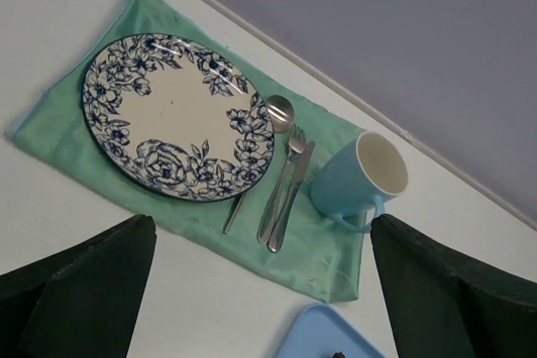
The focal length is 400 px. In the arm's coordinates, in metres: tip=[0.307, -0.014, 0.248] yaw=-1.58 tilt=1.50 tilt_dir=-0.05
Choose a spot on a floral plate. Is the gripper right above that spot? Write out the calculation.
Floral plate: at (176, 115)
Going straight down, the gripper lands at: (119, 340)
Gap right in the image ≈ 0.007 m
Gap up in the image ≈ 0.233 m
Image right, in the arm's axes = (cos(yaw), sin(yaw)) = (cos(-1.58), sin(-1.58)) = (-0.009, -1.000)
Image up, in the arm's axes = (-sin(yaw), cos(yaw)) = (1.000, -0.009)
Move = gap right * image right + gap up * image up = 0.007 * (-0.009, -1.000) + 0.233 * (1.000, -0.009) = (0.233, -0.009) m
Goal = tip + move = (0.307, -0.014) + (0.233, -0.009) = (0.540, -0.023) m
Distance to move = sqrt(0.233^2 + (-0.009)^2) = 0.233 m
Lined up (within 0.02 m)? 0.233 >= 0.02, so no
